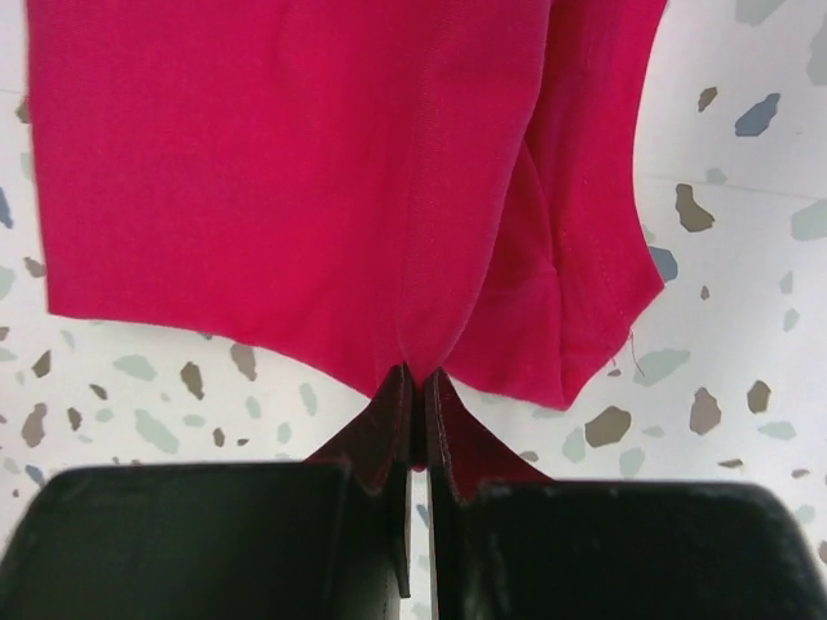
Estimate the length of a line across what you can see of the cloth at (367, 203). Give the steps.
Real size: about 23.6 cm
Opposite edges: (40, 203), (633, 203)
Apparent size = 633 - 40 = 593 px
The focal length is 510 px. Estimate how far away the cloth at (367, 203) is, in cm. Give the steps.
Distance from the camera = focal length * real size / apparent size = 510 * 23.6 / 593 = 20.3 cm
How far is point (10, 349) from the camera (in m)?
0.250
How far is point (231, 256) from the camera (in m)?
0.208
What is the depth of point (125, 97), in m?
0.192
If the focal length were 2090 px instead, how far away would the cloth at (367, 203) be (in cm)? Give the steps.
Distance from the camera = focal length * real size / apparent size = 2090 * 23.6 / 593 = 83.2 cm
